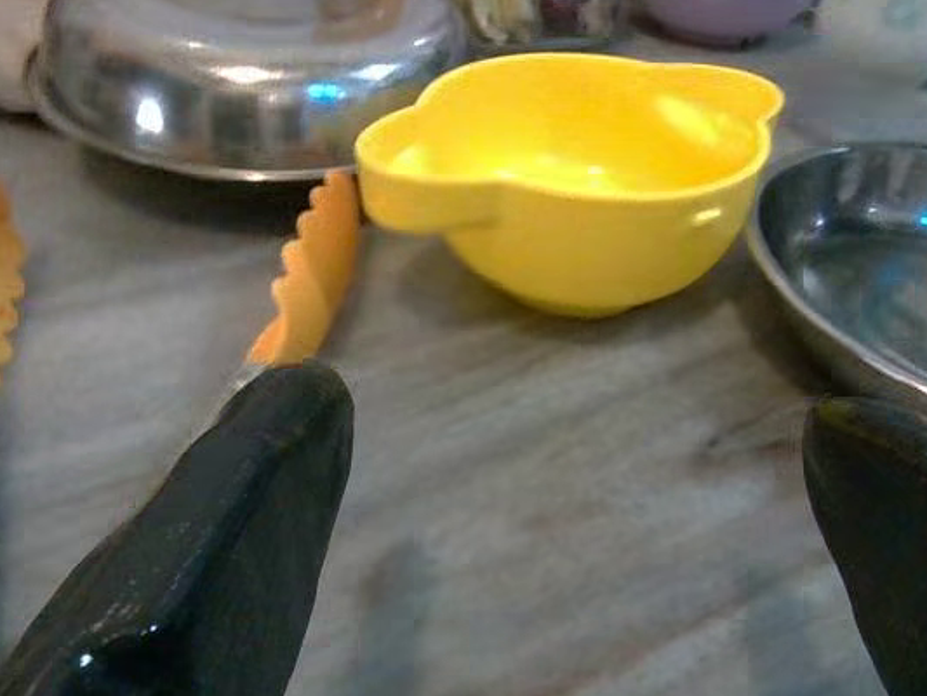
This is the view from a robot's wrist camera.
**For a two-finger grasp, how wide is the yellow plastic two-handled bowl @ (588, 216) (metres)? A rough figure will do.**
0.11 m

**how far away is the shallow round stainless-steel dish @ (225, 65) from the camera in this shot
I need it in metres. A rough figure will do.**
0.23 m

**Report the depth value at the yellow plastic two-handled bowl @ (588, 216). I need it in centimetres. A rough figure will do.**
18 cm

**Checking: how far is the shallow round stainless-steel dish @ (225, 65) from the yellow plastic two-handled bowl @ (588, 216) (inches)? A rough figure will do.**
6 in

